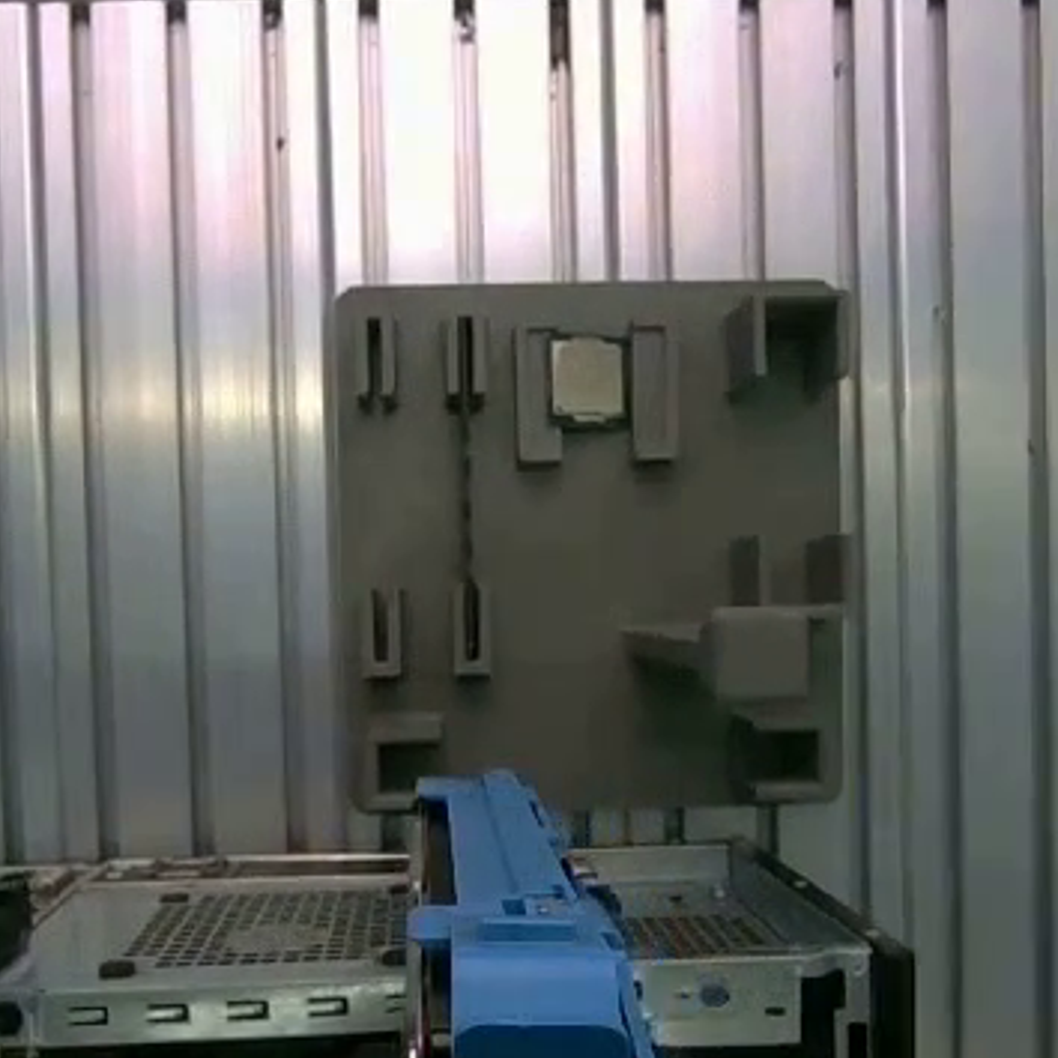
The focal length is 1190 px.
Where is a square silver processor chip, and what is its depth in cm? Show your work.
Position in the image: (584, 363)
Endpoints: (588, 339), (588, 425)
Span in the image = 425 - 339 = 86 px
True span ≈ 3.5 cm
Depth = focal length * true span / span in the image = 1190 * 3.5 / 86 = 48.4 cm
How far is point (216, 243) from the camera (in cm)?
49.2
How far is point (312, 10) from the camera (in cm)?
48.9
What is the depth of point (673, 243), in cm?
49.4
